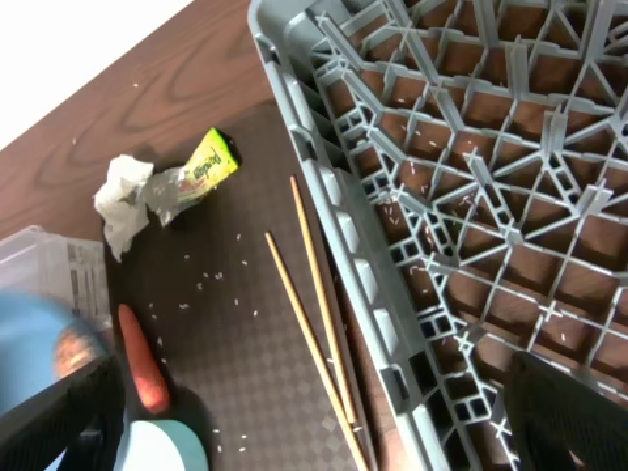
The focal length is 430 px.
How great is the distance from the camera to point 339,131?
1.309ft

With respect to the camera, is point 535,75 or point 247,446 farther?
point 247,446

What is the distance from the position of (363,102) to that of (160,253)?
0.977ft

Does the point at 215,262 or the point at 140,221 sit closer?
the point at 215,262

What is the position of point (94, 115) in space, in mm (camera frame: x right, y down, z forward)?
(-316, -172, 610)

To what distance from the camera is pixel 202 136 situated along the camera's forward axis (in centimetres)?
50.7

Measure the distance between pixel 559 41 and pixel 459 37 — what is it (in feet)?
0.252

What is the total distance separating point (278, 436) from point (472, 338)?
21.5 centimetres

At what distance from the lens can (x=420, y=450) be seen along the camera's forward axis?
26.6 cm

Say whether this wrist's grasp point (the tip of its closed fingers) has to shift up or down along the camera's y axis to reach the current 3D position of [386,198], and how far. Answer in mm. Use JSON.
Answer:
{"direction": "up", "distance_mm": 67}

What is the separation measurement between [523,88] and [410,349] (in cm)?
21.4

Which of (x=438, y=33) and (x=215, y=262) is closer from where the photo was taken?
(x=438, y=33)

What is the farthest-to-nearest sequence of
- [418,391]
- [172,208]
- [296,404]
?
[172,208], [296,404], [418,391]

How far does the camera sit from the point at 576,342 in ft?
1.012

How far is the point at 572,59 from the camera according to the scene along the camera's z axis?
0.321 m

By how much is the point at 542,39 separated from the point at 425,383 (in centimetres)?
28.3

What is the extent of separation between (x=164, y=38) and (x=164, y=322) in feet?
1.209

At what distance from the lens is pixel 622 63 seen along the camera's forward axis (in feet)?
0.991

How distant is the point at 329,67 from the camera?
0.418 meters

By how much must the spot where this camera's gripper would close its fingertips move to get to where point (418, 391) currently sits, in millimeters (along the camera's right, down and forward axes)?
(73, 76, 204)

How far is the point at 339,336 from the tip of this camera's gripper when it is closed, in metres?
0.309

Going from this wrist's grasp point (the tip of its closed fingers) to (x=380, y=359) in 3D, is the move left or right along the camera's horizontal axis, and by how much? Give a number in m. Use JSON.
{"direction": "right", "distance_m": 0.043}

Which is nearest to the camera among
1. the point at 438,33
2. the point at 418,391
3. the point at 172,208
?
the point at 418,391

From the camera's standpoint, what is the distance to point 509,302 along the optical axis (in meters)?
0.330

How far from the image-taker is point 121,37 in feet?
1.862

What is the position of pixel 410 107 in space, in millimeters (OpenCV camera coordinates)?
(87, -116, 384)

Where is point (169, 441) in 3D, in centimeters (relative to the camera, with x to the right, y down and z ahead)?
(-14.3, 20.4, 41.9)
